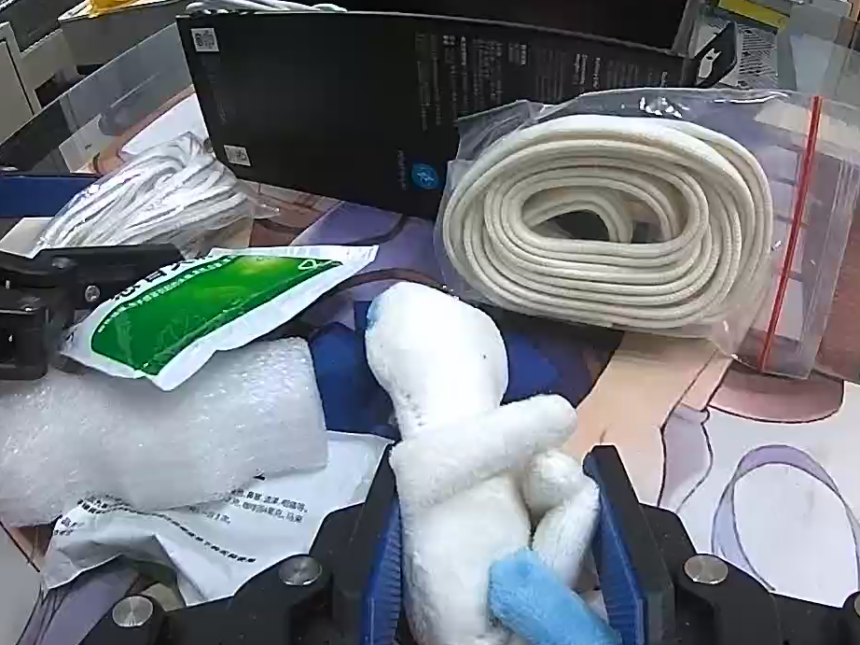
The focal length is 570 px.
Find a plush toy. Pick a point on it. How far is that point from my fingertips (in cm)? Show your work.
Where the fingertips would meet: pixel (505, 482), depth ≈ 12.9 cm
Plush toy: pixel (480, 470), depth ≈ 10.1 cm
Forward = object depth - fingertip depth = 10.1 - 12.9 = -2.8 cm
Right of the fingertips ≈ -0.5 cm
Down from the fingertips ≈ -1.0 cm
Distance = √(forward² + right² + down²) = √((-2.8)² + (-0.5)² + (-1.0)²) = 3.0 cm
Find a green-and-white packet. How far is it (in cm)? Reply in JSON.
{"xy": [159, 331], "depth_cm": 11.9}
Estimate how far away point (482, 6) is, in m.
0.24
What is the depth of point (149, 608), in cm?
6.3
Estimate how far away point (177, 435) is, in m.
0.11
